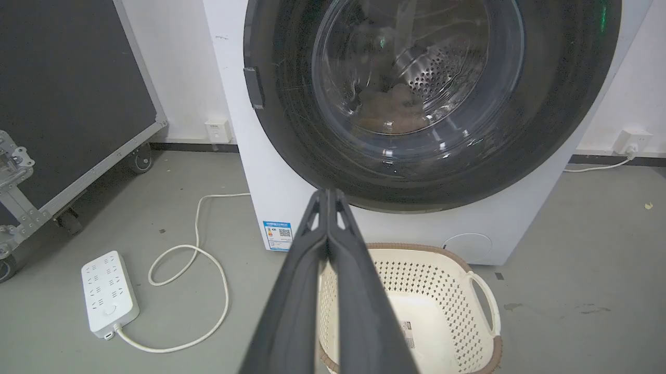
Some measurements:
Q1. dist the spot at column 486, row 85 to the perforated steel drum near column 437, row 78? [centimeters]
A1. 7.9 cm.

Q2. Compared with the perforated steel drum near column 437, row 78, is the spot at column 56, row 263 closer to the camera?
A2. Nope.

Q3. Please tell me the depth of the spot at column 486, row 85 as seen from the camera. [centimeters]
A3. 40.5 cm.

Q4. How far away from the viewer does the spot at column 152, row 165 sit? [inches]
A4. 44.0 in.

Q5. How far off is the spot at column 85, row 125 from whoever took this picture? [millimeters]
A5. 747 mm.

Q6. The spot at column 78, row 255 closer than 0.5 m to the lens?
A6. Nope.

